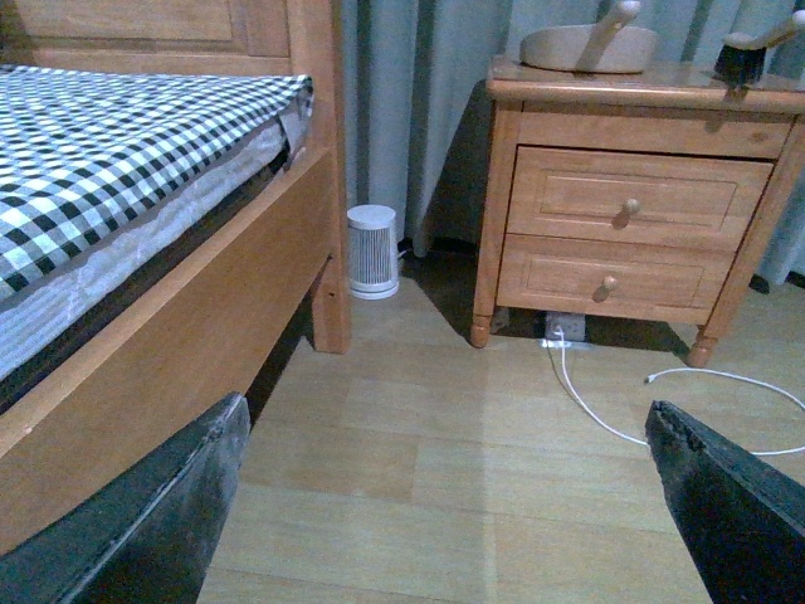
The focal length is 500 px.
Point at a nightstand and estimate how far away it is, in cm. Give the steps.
Location: (638, 189)
Edge pixels: (486, 201), (776, 221)
Span in pixels = sqrt((776 - 486)^2 + (221 - 201)^2) = 291 px
True span ≈ 44.5 cm
Distance from the camera = focal length * true span / span in pixels = 500 * 44.5 / 291 = 76.5 cm
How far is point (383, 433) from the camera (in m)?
0.792
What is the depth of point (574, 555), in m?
0.623
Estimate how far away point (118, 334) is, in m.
0.309
